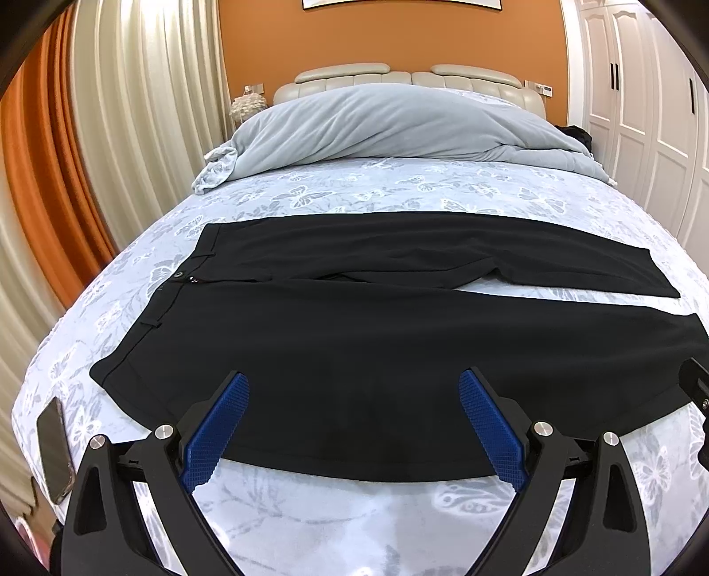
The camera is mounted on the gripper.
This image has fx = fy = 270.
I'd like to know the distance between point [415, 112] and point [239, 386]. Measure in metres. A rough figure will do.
About 0.90m.
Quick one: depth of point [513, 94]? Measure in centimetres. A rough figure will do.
120cm.
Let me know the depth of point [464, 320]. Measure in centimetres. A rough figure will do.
Approximately 25cm.
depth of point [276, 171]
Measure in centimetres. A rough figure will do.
Close to 84cm.
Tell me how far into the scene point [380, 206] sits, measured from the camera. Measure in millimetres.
The camera is 512mm from point [380, 206].
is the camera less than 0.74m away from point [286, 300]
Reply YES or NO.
YES.
